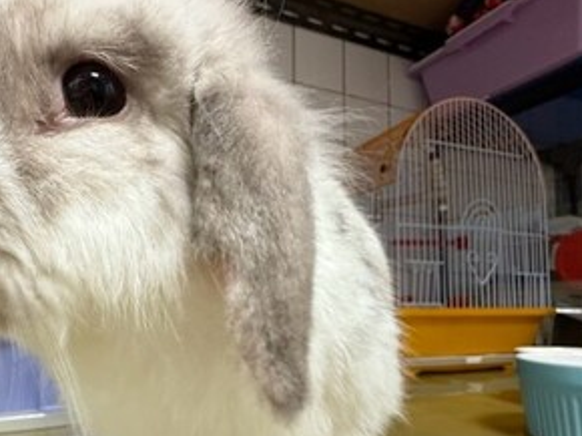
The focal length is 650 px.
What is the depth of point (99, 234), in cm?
28.4
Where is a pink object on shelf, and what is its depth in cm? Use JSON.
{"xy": [548, 29], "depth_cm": 77.3}
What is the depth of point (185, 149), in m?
0.30
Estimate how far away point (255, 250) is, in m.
0.28
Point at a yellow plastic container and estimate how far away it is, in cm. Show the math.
Position in the image: (468, 330)
Edges: (402, 336), (552, 310)
Span in the image = √((552 - 402)² + (336 - 310)²) = 152 px
True span ≈ 18.2 cm
Depth = focal length × true span / span in the image = 650 × 18.2 / 152 = 77.8 cm
